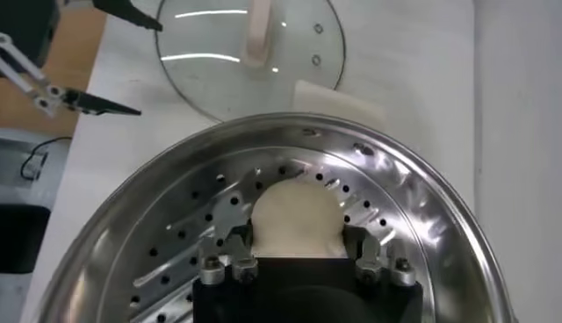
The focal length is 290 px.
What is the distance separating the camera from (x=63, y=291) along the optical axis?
183mm

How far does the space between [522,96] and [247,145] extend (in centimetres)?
44.4

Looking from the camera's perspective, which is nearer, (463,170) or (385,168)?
(385,168)

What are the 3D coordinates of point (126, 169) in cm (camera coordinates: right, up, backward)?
(-20.4, -0.9, -37.1)

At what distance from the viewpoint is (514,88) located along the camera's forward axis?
445 millimetres

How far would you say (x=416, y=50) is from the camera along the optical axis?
0.492 metres

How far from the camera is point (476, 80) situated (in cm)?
51.1

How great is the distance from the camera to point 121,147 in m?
0.375

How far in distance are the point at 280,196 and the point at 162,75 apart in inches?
11.09

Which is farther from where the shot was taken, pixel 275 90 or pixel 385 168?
pixel 275 90

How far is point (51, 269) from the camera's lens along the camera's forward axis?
0.339m

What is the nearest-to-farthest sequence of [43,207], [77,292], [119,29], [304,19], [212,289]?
[212,289] → [77,292] → [119,29] → [304,19] → [43,207]

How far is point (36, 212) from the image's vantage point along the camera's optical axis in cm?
75.4

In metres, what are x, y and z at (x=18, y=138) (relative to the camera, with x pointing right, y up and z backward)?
(-0.781, 0.072, -0.836)

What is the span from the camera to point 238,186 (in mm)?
243

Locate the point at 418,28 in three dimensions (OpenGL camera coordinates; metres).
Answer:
(0.236, 0.236, -0.501)

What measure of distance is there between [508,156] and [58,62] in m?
1.392

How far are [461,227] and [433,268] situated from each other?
0.050m

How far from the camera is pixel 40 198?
81.4cm

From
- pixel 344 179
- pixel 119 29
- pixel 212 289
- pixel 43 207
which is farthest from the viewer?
pixel 43 207

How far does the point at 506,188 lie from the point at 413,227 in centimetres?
29.0

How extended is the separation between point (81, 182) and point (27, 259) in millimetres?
581

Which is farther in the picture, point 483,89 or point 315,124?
point 483,89
